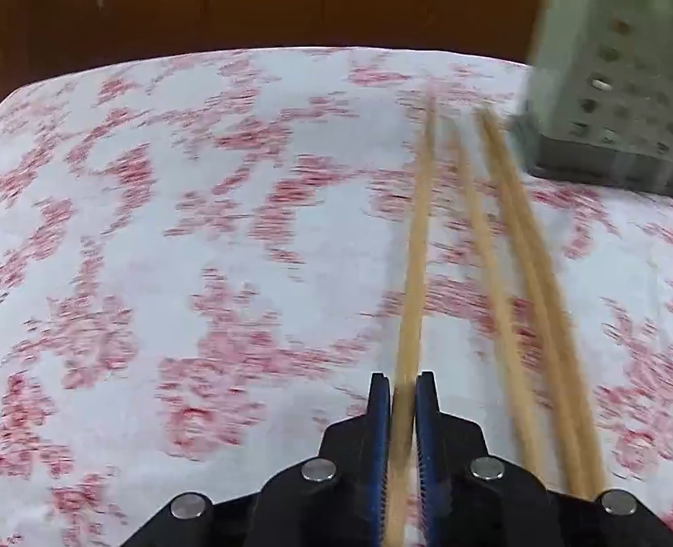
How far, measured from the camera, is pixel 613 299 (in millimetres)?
146

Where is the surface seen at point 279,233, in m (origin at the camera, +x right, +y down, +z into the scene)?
(-0.024, -0.016, 0.172)

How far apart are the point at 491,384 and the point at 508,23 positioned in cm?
134.4

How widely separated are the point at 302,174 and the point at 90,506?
163 millimetres

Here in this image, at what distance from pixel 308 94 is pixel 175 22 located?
1293 mm

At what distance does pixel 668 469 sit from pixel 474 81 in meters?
0.251

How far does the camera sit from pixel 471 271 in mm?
158

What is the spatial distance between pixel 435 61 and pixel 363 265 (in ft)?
0.626

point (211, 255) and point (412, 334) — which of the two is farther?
point (211, 255)

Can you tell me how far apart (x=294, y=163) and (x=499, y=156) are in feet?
0.339

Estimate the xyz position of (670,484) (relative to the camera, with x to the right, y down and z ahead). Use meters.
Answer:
(0.110, 0.073, 0.097)

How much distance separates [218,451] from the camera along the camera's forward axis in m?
0.119

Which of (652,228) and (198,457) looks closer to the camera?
(198,457)

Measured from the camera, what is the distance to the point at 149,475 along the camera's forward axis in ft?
0.371

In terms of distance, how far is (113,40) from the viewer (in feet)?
3.956

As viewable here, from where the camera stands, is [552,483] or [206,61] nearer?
[552,483]

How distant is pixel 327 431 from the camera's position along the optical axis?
9.4 cm

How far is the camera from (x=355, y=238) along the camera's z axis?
170mm

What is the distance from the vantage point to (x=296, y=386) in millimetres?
132

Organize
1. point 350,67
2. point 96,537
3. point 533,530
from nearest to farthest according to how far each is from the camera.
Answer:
point 533,530
point 96,537
point 350,67

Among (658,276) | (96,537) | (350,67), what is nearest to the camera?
(96,537)

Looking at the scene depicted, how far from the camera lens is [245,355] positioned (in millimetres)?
139

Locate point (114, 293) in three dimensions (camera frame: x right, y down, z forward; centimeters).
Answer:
(-9.2, 0.8, 15.7)
